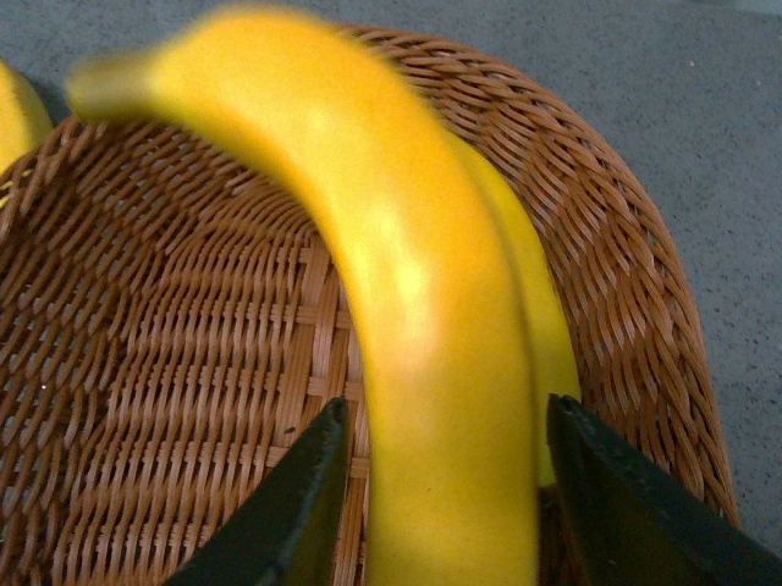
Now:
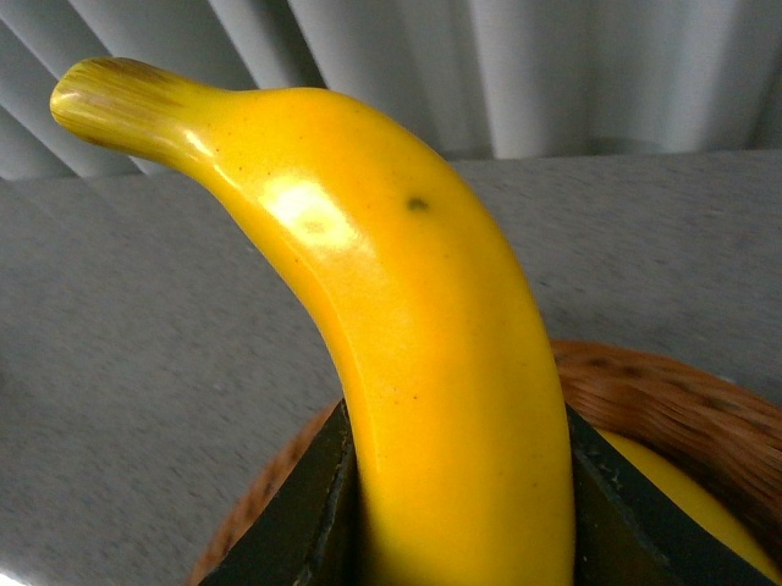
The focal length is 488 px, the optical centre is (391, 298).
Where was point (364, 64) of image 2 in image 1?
out of view
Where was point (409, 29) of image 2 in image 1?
out of view
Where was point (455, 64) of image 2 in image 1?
out of view
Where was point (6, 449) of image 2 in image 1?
out of view
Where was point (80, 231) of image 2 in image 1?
out of view
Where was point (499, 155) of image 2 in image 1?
out of view
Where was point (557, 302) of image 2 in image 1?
hidden
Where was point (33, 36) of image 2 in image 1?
out of view
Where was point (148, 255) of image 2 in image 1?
out of view
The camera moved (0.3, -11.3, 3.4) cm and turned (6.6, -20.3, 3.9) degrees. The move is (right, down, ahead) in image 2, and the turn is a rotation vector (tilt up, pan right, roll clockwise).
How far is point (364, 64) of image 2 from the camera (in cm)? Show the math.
Same point in image 1: out of view, so can't triangulate
Estimated depth: about 33.7 cm
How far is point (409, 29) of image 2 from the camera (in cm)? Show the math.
Same point in image 1: out of view, so can't triangulate
Estimated depth: about 32.8 cm
